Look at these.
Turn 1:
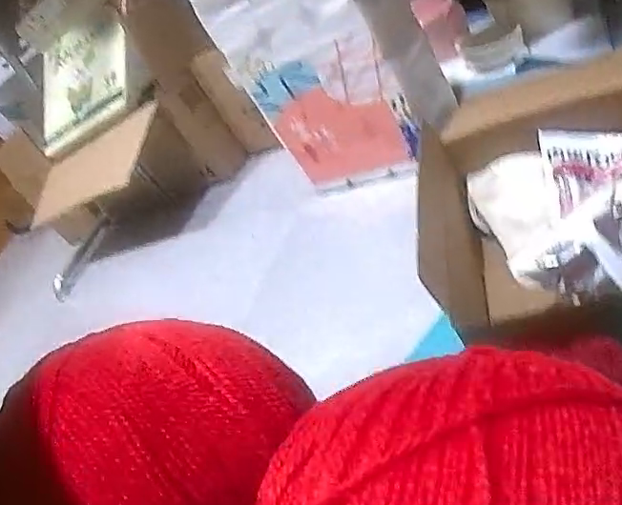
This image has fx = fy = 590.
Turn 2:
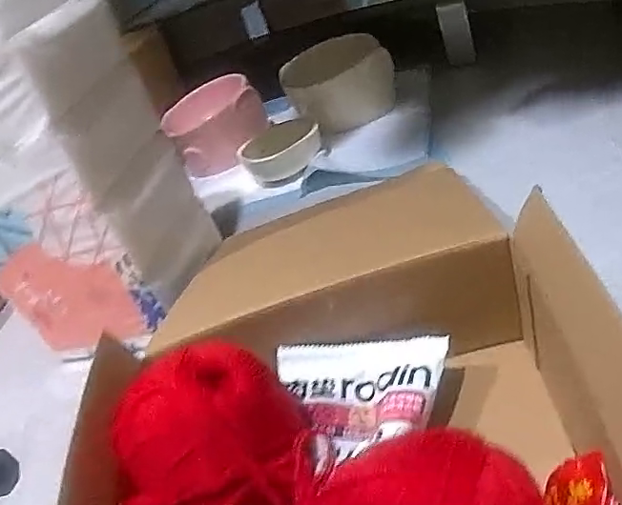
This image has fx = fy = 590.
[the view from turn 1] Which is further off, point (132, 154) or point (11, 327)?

point (11, 327)

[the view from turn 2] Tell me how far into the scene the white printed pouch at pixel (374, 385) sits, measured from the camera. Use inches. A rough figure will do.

13 inches

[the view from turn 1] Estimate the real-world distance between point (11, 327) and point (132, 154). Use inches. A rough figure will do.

27 inches

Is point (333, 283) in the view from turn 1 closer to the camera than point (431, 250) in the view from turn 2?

no

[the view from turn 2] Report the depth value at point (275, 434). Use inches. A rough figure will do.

11 inches

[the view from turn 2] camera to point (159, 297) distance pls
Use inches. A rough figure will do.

19 inches

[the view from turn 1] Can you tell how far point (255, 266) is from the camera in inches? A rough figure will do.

29 inches

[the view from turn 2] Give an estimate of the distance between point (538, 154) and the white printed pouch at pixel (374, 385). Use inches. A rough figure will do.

14 inches

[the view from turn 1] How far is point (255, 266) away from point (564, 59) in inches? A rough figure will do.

19 inches

